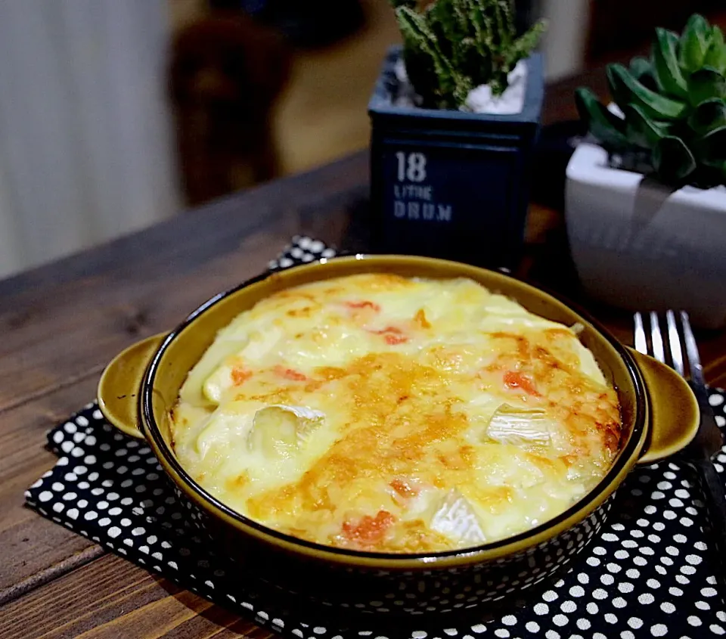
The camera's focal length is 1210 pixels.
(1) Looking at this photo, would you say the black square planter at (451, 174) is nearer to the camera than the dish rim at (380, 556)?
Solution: No.
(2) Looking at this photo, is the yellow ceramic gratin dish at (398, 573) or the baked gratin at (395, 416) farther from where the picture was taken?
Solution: baked gratin
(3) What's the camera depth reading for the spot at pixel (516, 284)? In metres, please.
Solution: 0.503
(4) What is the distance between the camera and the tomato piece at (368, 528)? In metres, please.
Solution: 0.398
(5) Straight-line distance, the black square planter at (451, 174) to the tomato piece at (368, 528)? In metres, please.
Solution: 0.222
